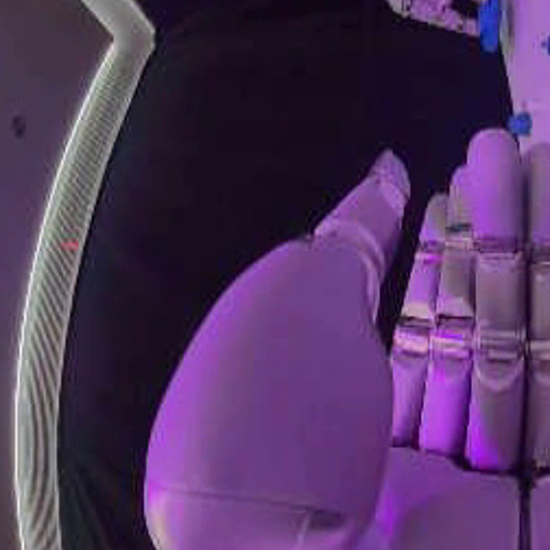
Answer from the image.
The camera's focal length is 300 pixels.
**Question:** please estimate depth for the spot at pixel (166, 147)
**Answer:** about 1.342 m

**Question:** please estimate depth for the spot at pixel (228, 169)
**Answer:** about 1.075 m

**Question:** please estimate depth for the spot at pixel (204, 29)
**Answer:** about 1.546 m

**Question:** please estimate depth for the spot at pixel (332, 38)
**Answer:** about 1.006 m

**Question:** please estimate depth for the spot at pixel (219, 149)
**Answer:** about 1.134 m

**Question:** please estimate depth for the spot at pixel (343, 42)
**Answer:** about 0.973 m

